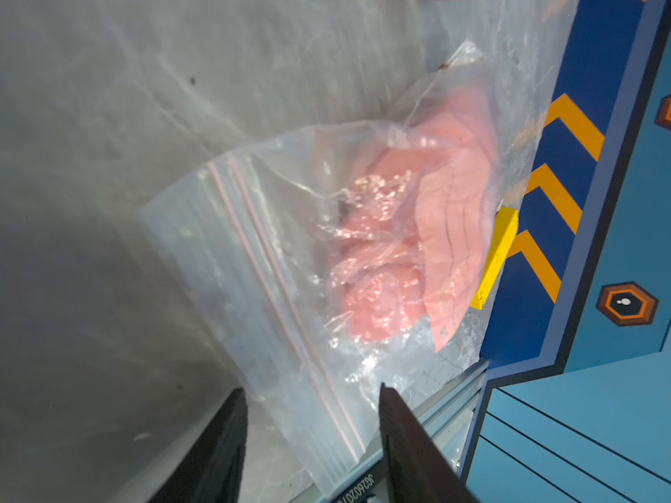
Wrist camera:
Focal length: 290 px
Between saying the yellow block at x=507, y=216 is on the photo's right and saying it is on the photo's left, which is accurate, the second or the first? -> the first
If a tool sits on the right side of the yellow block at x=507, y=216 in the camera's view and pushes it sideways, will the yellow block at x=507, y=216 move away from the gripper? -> no
